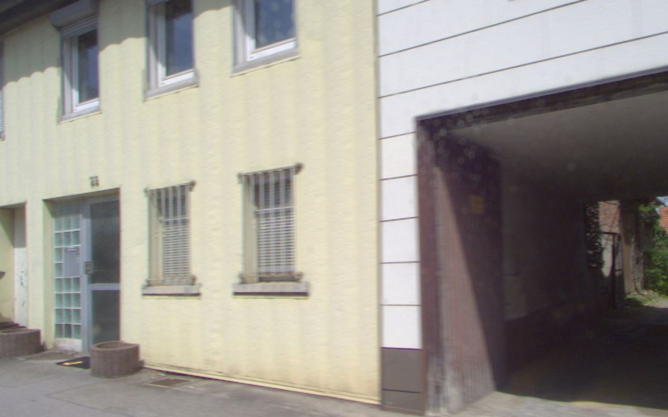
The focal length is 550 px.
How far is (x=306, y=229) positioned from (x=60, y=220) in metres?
4.33

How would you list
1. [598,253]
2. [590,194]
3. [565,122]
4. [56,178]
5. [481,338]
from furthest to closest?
[598,253]
[590,194]
[56,178]
[481,338]
[565,122]

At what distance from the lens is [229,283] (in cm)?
575

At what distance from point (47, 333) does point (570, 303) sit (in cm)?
777

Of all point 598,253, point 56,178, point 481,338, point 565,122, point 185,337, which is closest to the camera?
point 565,122

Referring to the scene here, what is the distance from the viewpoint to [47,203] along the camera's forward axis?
780 cm

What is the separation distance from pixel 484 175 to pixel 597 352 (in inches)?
148

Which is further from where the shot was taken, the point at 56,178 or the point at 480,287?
the point at 56,178

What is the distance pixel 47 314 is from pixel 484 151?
6108mm

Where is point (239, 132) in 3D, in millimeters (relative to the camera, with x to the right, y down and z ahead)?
(-965, -748, 5818)

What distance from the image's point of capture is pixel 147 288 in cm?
641

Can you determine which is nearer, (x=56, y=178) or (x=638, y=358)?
(x=638, y=358)

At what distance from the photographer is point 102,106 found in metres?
7.16

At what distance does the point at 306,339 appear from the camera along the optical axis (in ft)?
16.7

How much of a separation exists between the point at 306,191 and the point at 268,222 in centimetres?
66

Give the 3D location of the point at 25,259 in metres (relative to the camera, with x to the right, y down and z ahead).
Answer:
(-4.66, 0.75, 8.56)

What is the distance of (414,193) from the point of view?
4.60 m

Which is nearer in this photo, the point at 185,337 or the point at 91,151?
the point at 185,337

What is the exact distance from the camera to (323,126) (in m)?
5.24

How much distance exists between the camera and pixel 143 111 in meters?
6.69

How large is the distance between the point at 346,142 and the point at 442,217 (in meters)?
1.13

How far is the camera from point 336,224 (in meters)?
5.05

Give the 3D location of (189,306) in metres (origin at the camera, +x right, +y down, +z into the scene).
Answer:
(-1.57, 1.04, 6.03)
